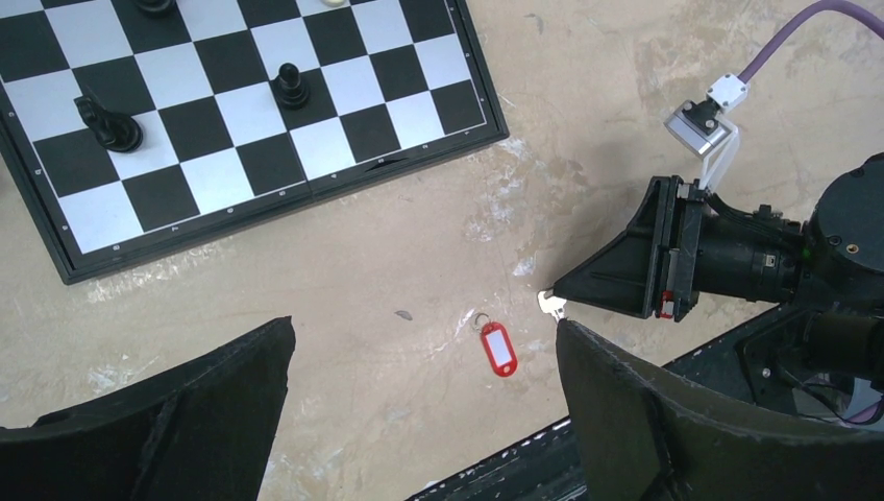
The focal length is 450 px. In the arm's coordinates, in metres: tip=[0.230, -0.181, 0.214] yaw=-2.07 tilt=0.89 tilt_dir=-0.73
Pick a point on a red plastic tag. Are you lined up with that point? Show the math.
Red plastic tag: pixel (495, 338)
Going straight down, the gripper lands at: (363, 290)
Error right in the image ≈ 0.109 m
Error up in the image ≈ -0.042 m
Image right, in the arm's axes = (cos(yaw), sin(yaw)) = (cos(-2.07), sin(-2.07)) = (-0.479, -0.878)
Image up, in the arm's axes = (-sin(yaw), cos(yaw)) = (0.878, -0.479)
Move = error right * image right + error up * image up = 0.109 * (-0.479, -0.878) + (-0.042) * (0.878, -0.479) = (-0.089, -0.076) m
New position = tip + move = (0.230, -0.181) + (-0.089, -0.076) = (0.141, -0.257) m
Length of the move = sqrt((-0.089)^2 + (-0.076)^2) = 0.117 m
Lined up (within 0.02 m)? 0.117 >= 0.02, so no
